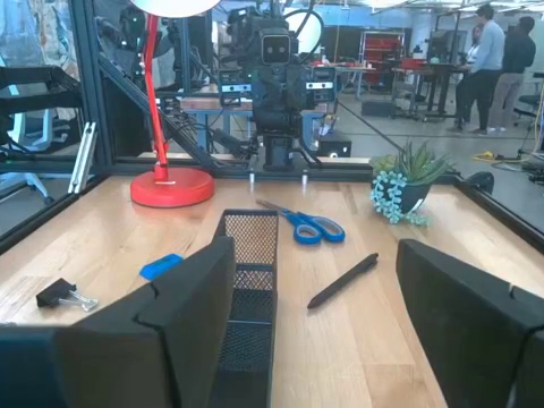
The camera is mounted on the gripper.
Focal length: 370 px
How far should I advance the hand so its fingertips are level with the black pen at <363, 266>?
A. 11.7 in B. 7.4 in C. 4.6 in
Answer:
A
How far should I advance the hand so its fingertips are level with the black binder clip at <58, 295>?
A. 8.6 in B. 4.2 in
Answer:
A
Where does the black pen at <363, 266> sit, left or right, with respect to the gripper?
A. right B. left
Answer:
A
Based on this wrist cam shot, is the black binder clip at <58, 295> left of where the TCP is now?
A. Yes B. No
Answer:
A
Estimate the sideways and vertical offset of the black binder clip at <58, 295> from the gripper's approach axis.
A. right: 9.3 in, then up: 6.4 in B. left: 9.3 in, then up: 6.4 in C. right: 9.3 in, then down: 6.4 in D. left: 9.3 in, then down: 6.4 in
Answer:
D
